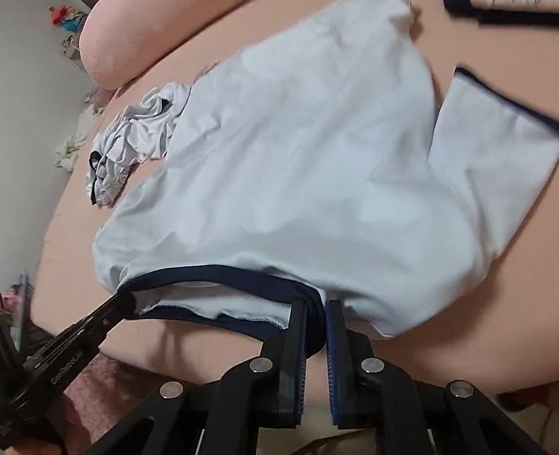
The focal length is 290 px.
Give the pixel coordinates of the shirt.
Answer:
(291, 162)

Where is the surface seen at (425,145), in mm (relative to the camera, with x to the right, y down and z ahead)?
(108, -63, 191)

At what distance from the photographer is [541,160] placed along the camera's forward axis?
14.4 centimetres

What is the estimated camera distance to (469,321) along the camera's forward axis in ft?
0.486

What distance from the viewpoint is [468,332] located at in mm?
146

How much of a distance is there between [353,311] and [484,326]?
9.2 cm

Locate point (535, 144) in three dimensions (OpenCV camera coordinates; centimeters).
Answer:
(18.9, -6.7, 14.7)

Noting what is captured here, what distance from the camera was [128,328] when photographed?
28.9cm

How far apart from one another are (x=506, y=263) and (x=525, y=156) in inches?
3.21

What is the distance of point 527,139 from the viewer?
15.0cm

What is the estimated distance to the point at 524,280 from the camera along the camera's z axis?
138mm

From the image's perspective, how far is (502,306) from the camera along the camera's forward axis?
0.462 ft

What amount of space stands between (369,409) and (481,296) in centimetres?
13.5

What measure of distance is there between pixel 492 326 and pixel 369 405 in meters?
0.132

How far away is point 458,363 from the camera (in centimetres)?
14.1
